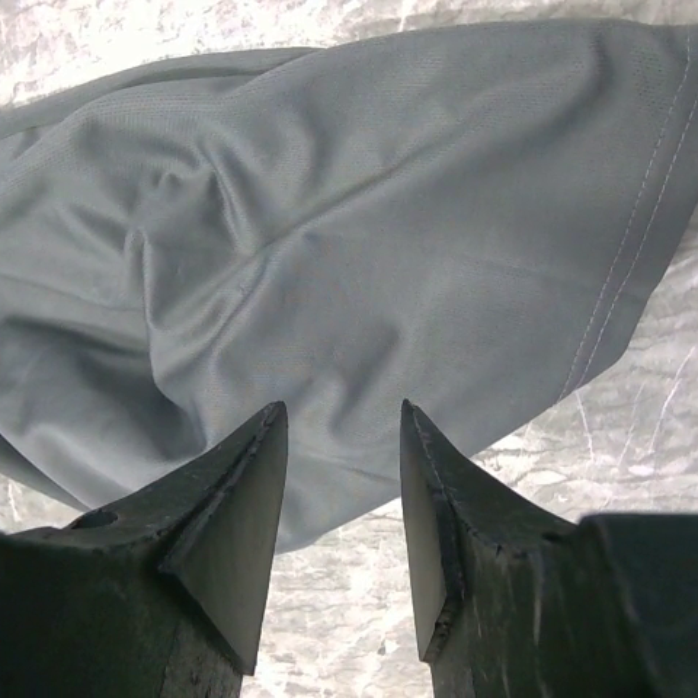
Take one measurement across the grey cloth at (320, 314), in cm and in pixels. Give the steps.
True size ≈ 20.1 cm
Opposite edges: (316, 50), (325, 530)
Size in the image = √((325 − 316)² + (530 − 50)²) = 480 px
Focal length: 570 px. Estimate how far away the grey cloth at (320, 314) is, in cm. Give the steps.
Depth = focal length × true size ÷ size in the image = 570 × 20.1 ÷ 480 = 23.9 cm
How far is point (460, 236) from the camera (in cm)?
21.8
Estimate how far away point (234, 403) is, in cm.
24.8
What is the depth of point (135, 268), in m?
0.25
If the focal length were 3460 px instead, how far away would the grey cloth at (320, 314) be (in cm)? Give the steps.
Depth = focal length × true size ÷ size in the image = 3460 × 20.1 ÷ 480 = 144.9 cm
